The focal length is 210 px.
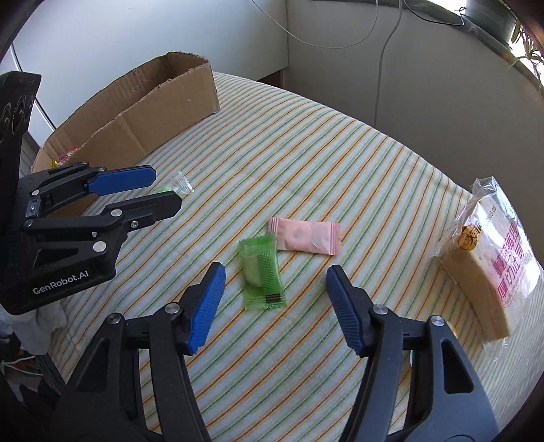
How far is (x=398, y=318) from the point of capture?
2.52 inches

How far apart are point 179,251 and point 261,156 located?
100 millimetres

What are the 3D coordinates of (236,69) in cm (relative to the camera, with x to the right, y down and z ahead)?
(-9.4, -36.7, 43.0)

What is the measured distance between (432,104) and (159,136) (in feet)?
1.722

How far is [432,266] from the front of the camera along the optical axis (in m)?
0.116

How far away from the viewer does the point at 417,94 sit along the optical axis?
13.09 inches

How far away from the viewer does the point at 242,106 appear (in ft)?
0.698

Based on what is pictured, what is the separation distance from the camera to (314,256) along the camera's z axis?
0.424 ft

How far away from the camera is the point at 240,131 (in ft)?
0.623

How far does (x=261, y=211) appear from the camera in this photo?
0.481 feet

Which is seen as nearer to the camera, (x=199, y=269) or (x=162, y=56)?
(x=199, y=269)

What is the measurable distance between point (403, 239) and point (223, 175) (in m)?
0.146

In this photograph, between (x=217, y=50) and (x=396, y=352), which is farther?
(x=217, y=50)

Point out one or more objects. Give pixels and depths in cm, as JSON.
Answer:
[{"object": "pink wrapped sweet", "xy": [306, 236], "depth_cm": 13.1}, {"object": "green wrapped sweet", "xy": [261, 272], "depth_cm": 12.1}, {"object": "striped cloth", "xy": [340, 163], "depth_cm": 16.3}]

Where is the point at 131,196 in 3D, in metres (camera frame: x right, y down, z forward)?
(-0.133, -0.018, 0.162)

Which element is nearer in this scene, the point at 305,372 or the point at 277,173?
the point at 305,372

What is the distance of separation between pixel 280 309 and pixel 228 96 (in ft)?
0.798

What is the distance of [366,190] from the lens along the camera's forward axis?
0.492 feet
